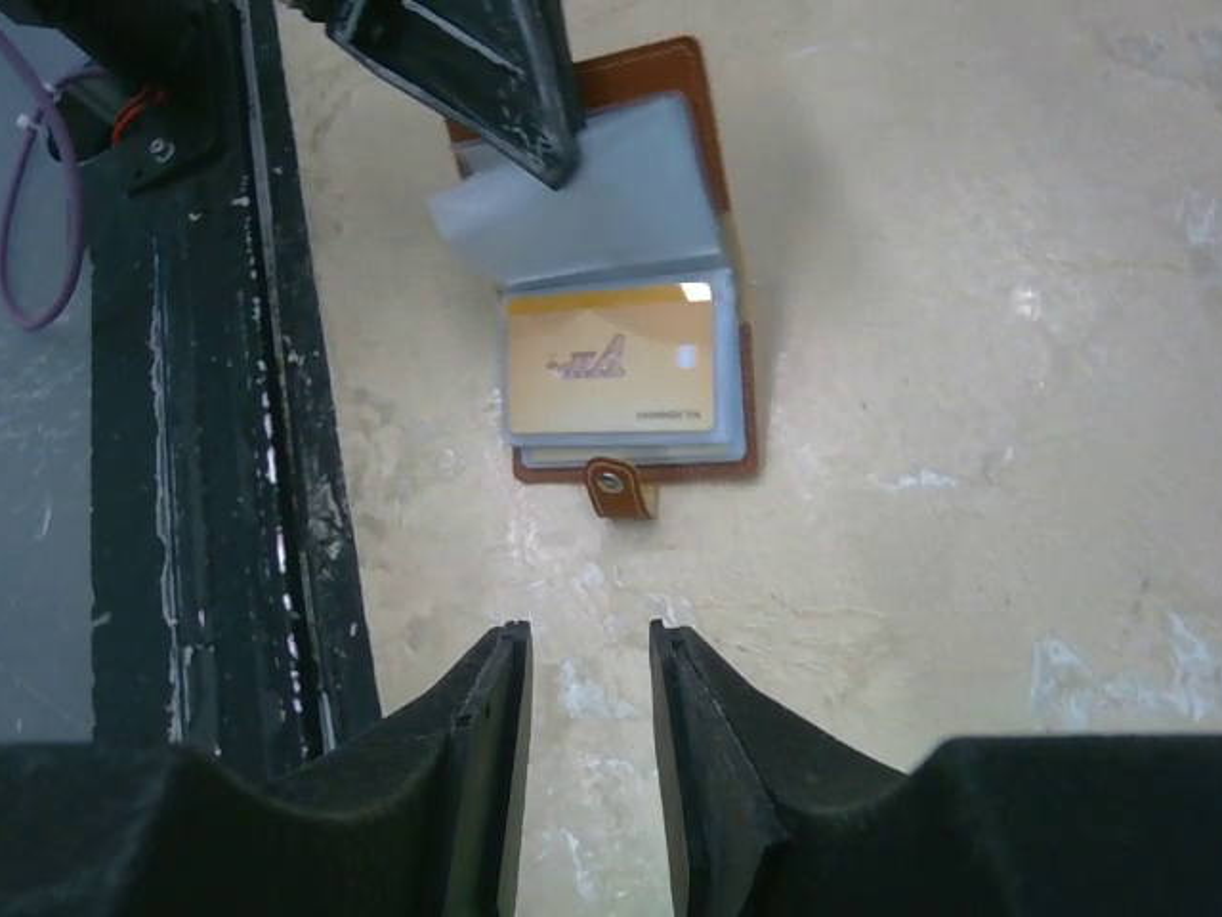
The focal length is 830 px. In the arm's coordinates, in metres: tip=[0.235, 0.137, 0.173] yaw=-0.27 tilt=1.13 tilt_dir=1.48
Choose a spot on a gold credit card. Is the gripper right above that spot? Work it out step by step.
Gold credit card: pixel (608, 344)
Where the gripper would land: (749, 725)
Error right in the image ≈ -0.038 m
Error up in the image ≈ 0.139 m
Image right, in the arm's axes = (cos(yaw), sin(yaw)) = (cos(-0.27), sin(-0.27)) = (0.964, -0.267)
Image up, in the arm's axes = (-sin(yaw), cos(yaw)) = (0.267, 0.964)
Move = error right × image right + error up × image up = -0.038 × (0.964, -0.267) + 0.139 × (0.267, 0.964) = (0.000, 0.144) m
Goal = tip + move = (0.235, 0.137) + (0.000, 0.144) = (0.235, 0.281) m
Distance to move = √(0.000² + 0.144²) = 0.144 m
Lined up (within 0.02 m)? 0.144 ≥ 0.02, so no
